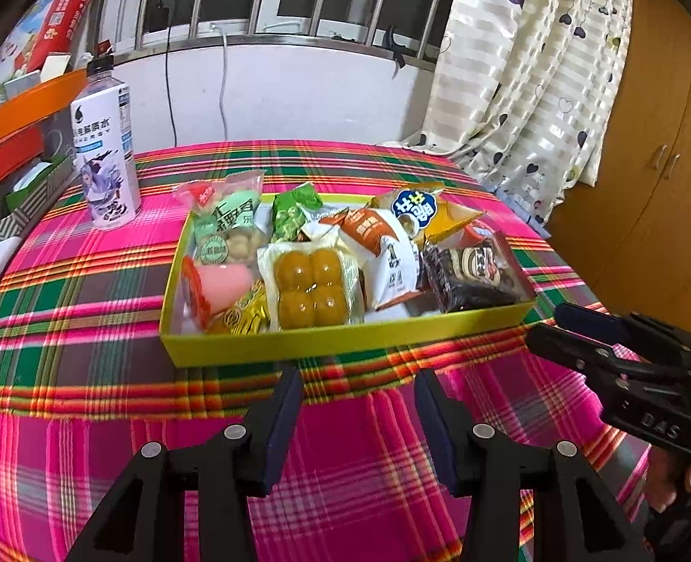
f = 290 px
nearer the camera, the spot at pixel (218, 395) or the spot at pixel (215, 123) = spot at pixel (218, 395)
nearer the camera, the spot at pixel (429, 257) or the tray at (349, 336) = tray at (349, 336)
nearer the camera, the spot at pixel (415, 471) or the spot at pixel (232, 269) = spot at pixel (415, 471)
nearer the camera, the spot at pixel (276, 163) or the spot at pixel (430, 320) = spot at pixel (430, 320)
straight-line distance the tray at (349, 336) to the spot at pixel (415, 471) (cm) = 8.8
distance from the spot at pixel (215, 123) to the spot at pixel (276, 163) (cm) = 34.6
